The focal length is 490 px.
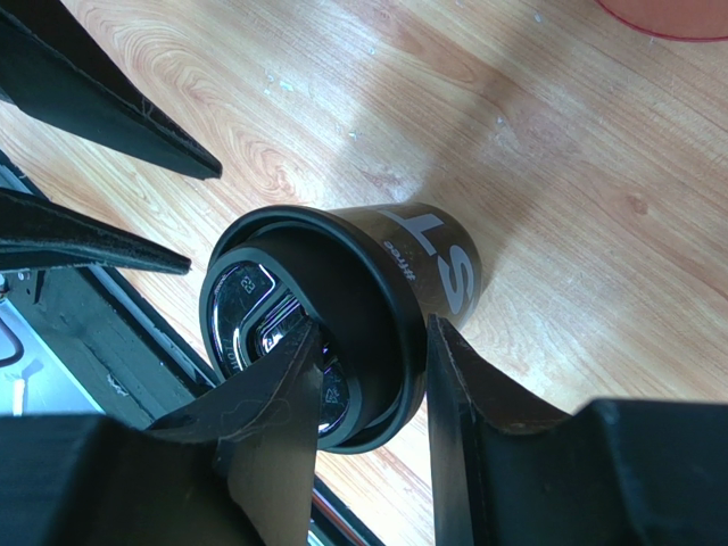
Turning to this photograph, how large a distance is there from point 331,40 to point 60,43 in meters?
0.136

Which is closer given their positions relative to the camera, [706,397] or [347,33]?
[706,397]

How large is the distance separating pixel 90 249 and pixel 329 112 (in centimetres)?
14.4

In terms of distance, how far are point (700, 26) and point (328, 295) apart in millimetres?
153

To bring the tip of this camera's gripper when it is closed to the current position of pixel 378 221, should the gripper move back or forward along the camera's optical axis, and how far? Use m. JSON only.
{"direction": "forward", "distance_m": 0.022}

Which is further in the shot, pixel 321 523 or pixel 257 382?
pixel 321 523

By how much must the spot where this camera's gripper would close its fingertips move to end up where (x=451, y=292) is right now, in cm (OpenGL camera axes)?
(3.0, 0.9, -3.1)

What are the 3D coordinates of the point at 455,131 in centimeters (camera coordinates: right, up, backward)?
(4.1, 6.3, -21.6)

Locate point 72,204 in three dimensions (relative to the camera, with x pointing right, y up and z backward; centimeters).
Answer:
(-23.9, 5.7, -40.4)

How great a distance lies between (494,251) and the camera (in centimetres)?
22.3

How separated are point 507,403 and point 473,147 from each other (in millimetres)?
156

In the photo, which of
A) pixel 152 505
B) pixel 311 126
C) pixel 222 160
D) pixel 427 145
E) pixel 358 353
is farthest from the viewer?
pixel 222 160

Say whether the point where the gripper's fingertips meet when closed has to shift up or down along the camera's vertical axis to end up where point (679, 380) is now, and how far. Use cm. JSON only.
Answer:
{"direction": "down", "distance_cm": 2.7}

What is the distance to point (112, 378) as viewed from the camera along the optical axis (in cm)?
44.0

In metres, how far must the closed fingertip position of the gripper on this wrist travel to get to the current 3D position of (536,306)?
0.103

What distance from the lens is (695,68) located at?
16.5 centimetres

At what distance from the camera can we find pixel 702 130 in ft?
0.554

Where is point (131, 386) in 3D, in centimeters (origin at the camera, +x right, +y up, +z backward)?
(-20.3, -9.9, -43.0)

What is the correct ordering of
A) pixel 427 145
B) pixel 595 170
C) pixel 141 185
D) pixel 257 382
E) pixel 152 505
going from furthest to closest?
pixel 141 185 > pixel 427 145 > pixel 595 170 > pixel 257 382 > pixel 152 505

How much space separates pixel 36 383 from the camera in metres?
0.535

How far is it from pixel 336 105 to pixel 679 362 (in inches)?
7.58

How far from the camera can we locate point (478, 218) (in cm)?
22.3

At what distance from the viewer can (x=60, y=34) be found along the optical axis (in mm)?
127

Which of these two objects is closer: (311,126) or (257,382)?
(257,382)

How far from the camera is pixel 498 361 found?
0.238 metres

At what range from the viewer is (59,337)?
0.474 m
